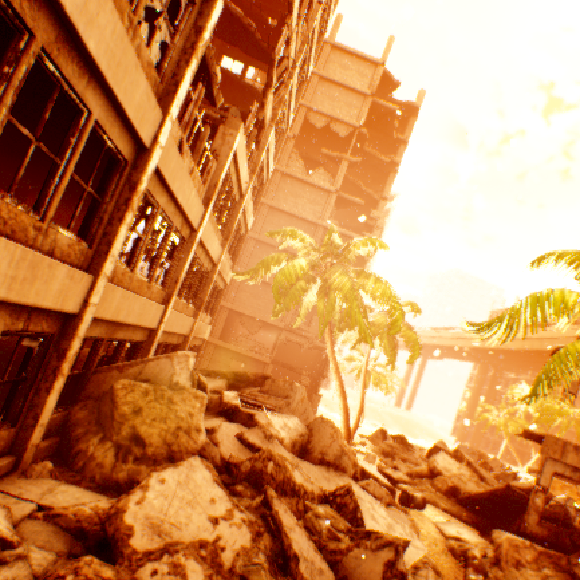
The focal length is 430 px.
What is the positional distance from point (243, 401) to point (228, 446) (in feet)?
9.38

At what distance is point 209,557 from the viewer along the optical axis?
5.18 metres

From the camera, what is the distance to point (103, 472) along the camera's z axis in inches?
287

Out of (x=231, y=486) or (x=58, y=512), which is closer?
(x=58, y=512)

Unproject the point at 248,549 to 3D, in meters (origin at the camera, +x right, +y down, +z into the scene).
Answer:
(-0.55, 3.48, 5.50)

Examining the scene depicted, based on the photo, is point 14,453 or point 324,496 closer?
point 14,453

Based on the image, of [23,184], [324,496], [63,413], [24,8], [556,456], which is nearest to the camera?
[24,8]

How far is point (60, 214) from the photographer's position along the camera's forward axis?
22.1 meters

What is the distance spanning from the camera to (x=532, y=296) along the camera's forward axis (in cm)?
904

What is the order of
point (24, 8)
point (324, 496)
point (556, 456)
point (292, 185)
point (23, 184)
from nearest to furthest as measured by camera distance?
1. point (24, 8)
2. point (324, 496)
3. point (556, 456)
4. point (23, 184)
5. point (292, 185)

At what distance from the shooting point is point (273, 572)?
17.9 feet

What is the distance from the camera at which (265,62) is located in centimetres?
1870

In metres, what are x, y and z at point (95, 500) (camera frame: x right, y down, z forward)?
(-3.01, 3.28, 6.51)

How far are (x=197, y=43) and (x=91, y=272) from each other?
4397mm

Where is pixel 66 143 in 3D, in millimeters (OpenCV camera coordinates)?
(-2840, -1831, 5675)

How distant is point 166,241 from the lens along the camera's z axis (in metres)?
10.7

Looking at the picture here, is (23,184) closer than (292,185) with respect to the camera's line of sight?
Yes

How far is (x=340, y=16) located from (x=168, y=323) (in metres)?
37.5

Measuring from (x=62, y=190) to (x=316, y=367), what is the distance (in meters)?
39.0

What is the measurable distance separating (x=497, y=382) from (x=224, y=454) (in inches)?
2940

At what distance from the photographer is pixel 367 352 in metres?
29.3

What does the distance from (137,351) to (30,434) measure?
4.92m

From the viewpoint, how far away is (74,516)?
18.8ft
